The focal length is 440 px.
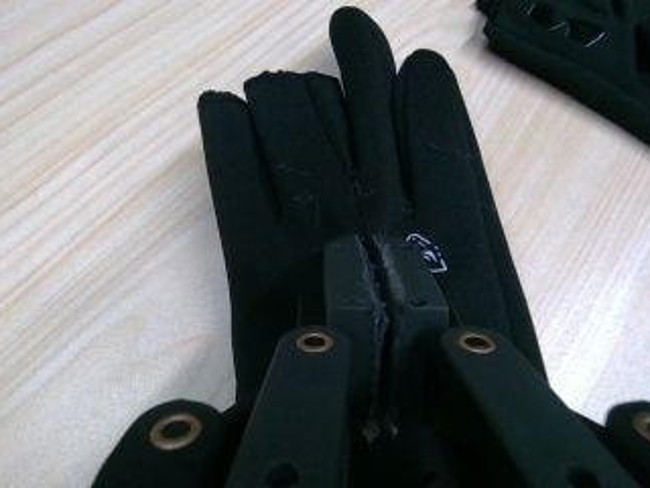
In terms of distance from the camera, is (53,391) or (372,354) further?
(53,391)

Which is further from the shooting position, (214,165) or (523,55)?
(523,55)

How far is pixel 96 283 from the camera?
13.8 cm

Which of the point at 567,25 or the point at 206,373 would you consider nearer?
the point at 206,373

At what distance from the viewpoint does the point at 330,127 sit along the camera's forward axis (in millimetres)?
148

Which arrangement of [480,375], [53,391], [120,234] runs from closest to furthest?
[480,375] < [53,391] < [120,234]

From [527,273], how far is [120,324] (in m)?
0.13

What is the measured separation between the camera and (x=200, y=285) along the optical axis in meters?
0.14

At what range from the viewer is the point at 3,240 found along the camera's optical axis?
0.468 feet

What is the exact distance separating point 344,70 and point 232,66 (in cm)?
4.7

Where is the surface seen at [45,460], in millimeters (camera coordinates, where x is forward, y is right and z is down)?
(118, -75, 58)

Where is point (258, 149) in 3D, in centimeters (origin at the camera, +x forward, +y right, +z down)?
(14.3, -2.1, -3.1)

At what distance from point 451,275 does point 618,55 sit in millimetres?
128

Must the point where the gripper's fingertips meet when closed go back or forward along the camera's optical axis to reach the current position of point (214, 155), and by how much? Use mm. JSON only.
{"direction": "forward", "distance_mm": 23}

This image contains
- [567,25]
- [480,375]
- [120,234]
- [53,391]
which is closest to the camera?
[480,375]

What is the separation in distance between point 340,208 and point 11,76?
0.470 feet

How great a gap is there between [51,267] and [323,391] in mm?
118

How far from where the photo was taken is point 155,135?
0.16 metres

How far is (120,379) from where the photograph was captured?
0.13 m

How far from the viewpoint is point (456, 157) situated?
0.14 meters

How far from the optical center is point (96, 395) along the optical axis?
0.12 m

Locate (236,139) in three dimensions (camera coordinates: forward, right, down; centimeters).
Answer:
(14.1, -2.8, -3.3)

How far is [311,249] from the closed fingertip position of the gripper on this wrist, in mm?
16

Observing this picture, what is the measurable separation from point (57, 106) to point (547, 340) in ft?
0.63

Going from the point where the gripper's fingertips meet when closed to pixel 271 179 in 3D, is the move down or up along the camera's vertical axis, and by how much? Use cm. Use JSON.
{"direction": "up", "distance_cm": 2.7}

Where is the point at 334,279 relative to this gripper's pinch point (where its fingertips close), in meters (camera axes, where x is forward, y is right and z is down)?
(-0.026, -0.009, -0.001)

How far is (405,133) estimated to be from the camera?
14.5 cm
